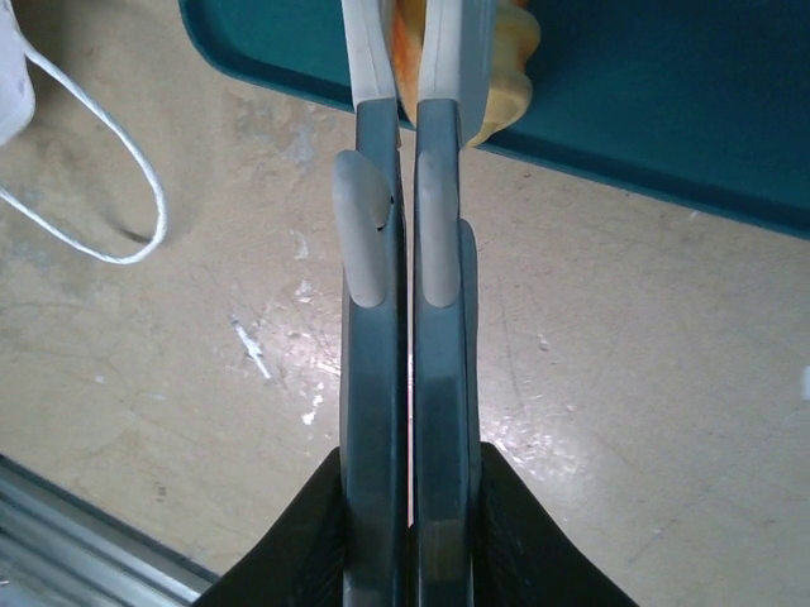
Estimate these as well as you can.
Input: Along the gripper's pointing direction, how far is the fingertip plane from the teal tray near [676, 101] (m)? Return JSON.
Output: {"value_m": 0.12}
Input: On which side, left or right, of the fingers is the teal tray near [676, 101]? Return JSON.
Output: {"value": "right"}
